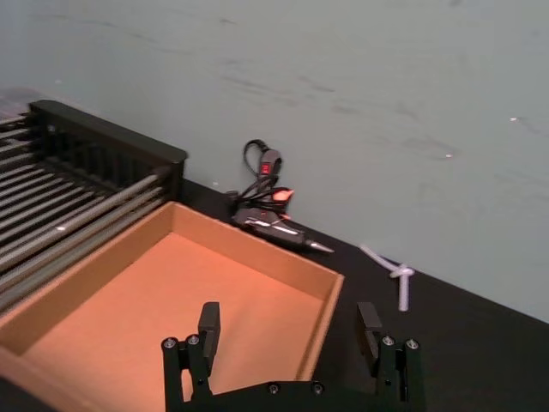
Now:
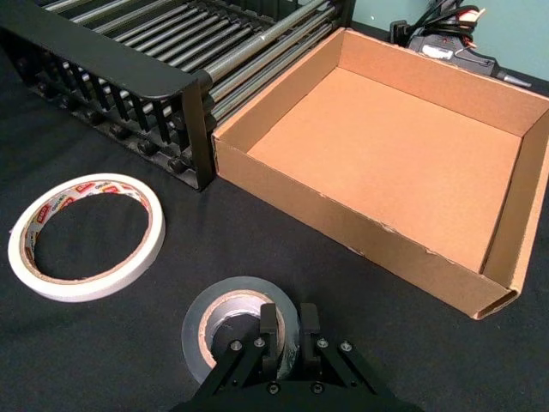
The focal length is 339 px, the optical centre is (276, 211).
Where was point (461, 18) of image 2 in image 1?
[274, 197]
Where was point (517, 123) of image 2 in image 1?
[317, 288]
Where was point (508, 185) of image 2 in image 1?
[305, 354]
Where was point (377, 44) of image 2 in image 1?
[202, 217]
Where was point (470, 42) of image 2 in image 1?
[284, 215]
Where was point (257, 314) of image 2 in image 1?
out of view
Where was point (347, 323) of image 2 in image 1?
out of view
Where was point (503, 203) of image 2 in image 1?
[298, 374]
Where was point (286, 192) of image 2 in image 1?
[59, 396]
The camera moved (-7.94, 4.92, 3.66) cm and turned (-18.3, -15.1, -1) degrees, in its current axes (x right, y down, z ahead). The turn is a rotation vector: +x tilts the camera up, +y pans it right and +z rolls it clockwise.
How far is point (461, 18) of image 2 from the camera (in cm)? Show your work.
Same point in image 1: (274, 197)
Lens distortion: small
Without the rotation = (274, 197) rotated by (18.3, 15.1, 1) degrees = (371, 81)
Disparity in x = 371 - 461 = -90 px
Pixels from centre = 371 - 276 = 95 px
Depth = (focal length * move right - pixels from centre * move ahead) / disparity = (339 * (-7.94) - 95 * 3.66) / (-90) = (-2691.66 - 347.7) / (-90) = -3039.36 / (-90) = 33.8 cm
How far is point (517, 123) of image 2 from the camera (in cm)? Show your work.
Same point in image 1: (317, 288)
Lens distortion: small
Without the rotation = (317, 288) rotated by (18.3, 15.1, 1) degrees = (411, 181)
Disparity in x = 411 - 517 = -106 px
Pixels from centre = 411 - 276 = 135 px
Depth = (focal length * move right - pixels from centre * move ahead) / disparity = (339 * (-7.94) - 135 * 3.66) / (-106) = (-2691.66 - 494.1) / (-106) = -3185.76 / (-106) = 30.1 cm
